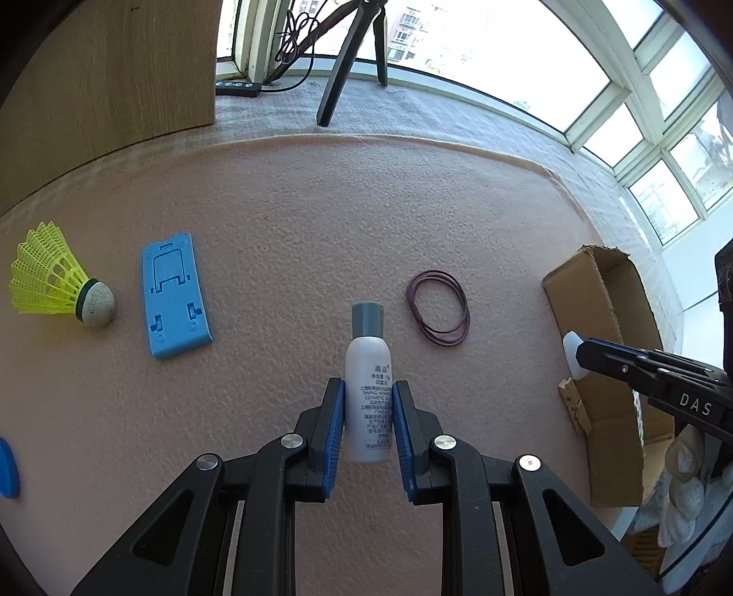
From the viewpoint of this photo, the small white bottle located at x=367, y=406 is 10.6cm away.
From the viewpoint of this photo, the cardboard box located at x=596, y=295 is 17.9cm away.
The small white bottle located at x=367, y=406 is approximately 1.9cm in width.
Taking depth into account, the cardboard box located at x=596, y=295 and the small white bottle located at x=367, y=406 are 21.1cm apart.
